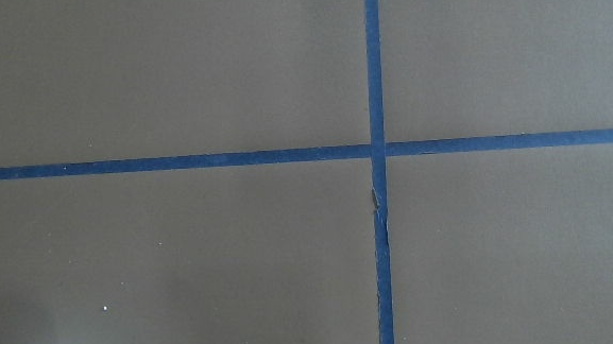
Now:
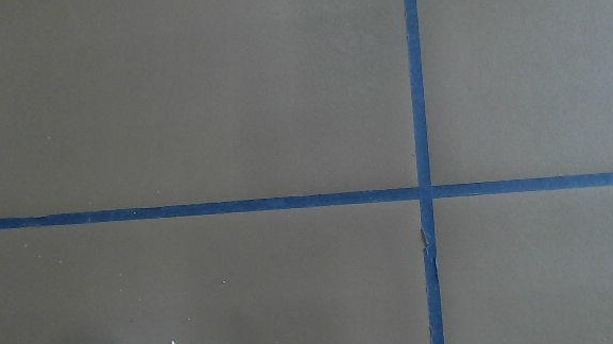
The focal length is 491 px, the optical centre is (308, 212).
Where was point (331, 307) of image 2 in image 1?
[275, 272]
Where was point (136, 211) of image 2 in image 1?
[66, 166]
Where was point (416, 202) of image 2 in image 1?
[368, 160]
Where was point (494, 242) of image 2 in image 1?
[449, 204]
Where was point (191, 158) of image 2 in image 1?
[126, 109]
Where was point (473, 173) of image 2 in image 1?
[429, 130]
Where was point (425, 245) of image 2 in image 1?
[376, 207]
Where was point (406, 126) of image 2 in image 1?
[359, 78]
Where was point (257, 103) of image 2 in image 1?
[199, 49]
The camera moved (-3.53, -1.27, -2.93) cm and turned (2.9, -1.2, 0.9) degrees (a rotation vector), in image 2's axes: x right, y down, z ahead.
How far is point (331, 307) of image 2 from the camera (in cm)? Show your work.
In image 1: (275, 272)
Lens distortion: small
Corrected for the turn = (275, 272) rotated by (-2.9, 1.2, -0.9) degrees = (286, 298)
Shift in x = 286 - 331 = -45 px
Pixels from centre = 286 - 308 = -22 px
Depth = (focal length × move right - pixels from centre × move ahead) / shift = (491 × (-3.53) - (-22) × (-2.93)) / (-45) = (-1733.23 - 64.46) / (-45) = -1797.69 / (-45) = 39.9 cm
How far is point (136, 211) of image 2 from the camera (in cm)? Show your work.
In image 1: (66, 166)
Lens distortion: small
Corrected for the turn = (66, 166) rotated by (-2.9, 1.2, -0.9) degrees = (79, 195)
Shift in x = 79 - 136 = -57 px
Pixels from centre = 79 - 308 = -229 px
Depth = (focal length × move right - pixels from centre × move ahead) / shift = (491 × (-3.53) - (-229) × (-2.93)) / (-57) = (-1733.23 - 670.97) / (-57) = -2404.2 / (-57) = 42.2 cm
